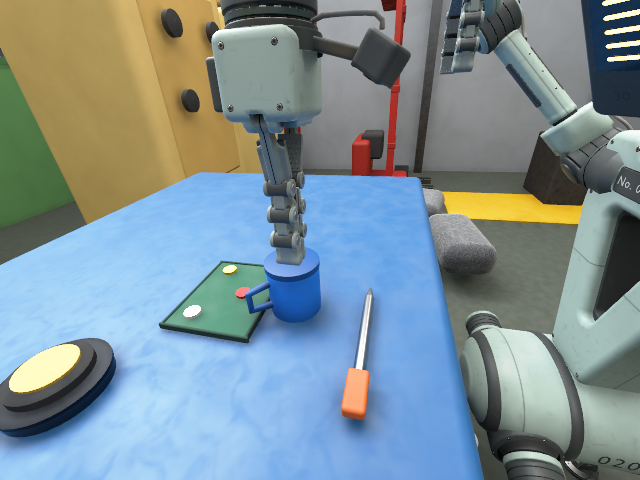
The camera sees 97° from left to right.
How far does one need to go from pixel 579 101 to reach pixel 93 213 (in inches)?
184.85

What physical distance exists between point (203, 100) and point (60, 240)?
116.9 centimetres

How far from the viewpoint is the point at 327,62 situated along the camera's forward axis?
11.796 feet

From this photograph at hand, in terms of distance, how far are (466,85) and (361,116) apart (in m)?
1.272

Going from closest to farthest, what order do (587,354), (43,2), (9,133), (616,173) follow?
(616,173)
(587,354)
(43,2)
(9,133)

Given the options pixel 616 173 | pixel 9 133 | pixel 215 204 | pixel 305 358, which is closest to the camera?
pixel 305 358

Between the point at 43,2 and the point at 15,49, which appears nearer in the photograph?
the point at 43,2

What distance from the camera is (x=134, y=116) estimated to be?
4.042 feet

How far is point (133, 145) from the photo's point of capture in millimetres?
1304

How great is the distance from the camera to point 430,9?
10.240ft

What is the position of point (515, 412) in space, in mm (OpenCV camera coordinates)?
(366, 323, 532)

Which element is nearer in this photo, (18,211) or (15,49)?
(15,49)

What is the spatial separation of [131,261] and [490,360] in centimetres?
74.2

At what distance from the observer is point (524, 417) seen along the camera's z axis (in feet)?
1.720

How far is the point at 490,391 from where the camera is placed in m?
0.563

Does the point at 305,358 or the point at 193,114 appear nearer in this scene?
the point at 305,358

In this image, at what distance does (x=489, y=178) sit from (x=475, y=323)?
10.944 feet

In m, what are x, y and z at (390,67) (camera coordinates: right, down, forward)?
(0.041, -0.101, 0.166)

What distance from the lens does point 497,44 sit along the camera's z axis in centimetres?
58.4

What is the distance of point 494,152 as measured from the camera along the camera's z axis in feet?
11.922

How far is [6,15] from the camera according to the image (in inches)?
45.32

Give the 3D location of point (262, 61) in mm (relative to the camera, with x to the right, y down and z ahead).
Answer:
(-34, -106, 168)

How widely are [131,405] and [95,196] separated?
163.8 cm
